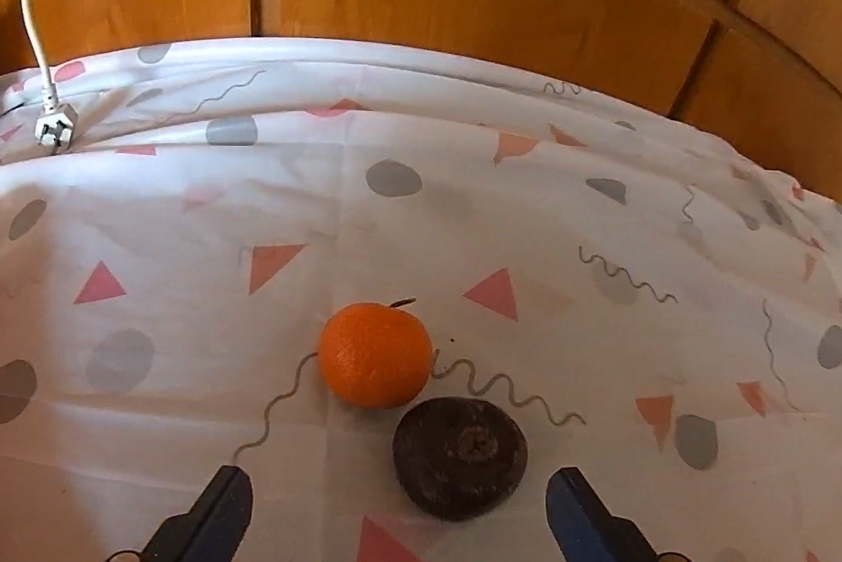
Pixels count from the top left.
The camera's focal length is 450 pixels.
In reality, the dark round fruit located at x=461, y=454 is 4.3 centimetres wide.
By my estimate, the dark round fruit located at x=461, y=454 is 13.6 centimetres from the camera.
